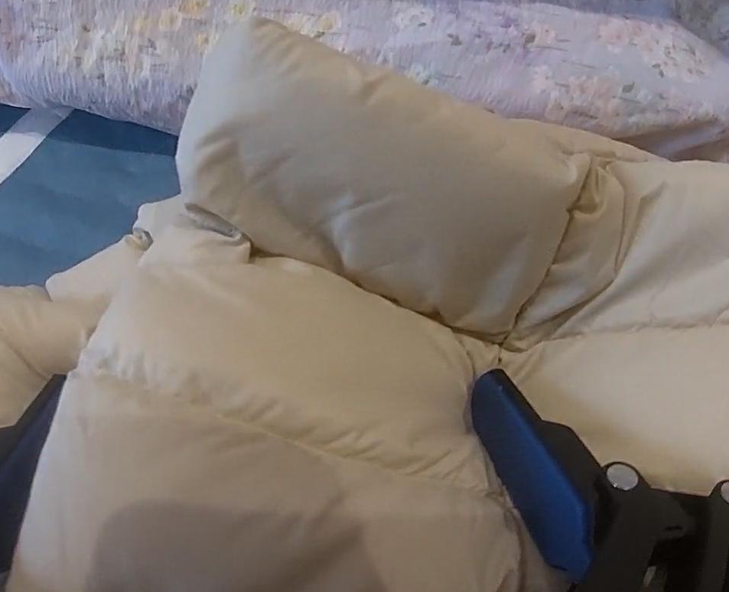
- What's the depth to the cream puffer jacket near 358,349, in cm?
- 9.7 cm.
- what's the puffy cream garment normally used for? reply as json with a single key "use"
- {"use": "keeping warm in cold weather"}
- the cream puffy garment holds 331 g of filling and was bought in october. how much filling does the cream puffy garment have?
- it has 331 g of filling.
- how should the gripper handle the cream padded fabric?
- pinch gently, don't snag or tear it
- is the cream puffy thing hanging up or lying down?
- lying down
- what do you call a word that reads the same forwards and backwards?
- it's called a palindrome.
- I'd like the distance from the camera to the point at 256,470. (Unit: cm)
- 7.5 cm.
